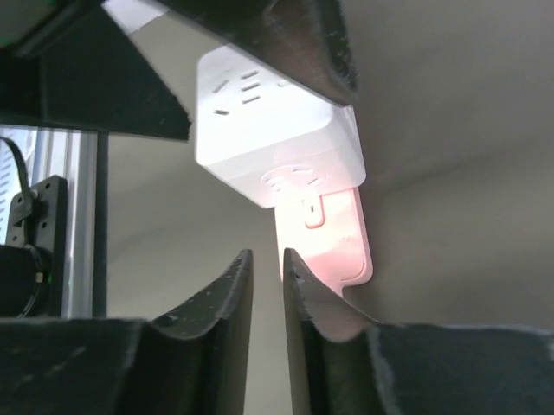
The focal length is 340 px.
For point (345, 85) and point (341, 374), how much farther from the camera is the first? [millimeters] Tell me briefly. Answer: by 49 mm
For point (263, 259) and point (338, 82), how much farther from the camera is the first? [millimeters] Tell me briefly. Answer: by 117 mm
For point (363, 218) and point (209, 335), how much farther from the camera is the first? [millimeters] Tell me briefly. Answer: by 123 mm
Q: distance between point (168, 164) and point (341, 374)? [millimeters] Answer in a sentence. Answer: The distance is about 250 mm.
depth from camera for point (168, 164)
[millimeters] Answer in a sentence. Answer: I'd estimate 269 mm.
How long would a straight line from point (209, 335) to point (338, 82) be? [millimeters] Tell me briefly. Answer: Straight line: 70 mm.
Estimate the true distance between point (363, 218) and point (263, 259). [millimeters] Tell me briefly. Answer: Just about 66 mm.
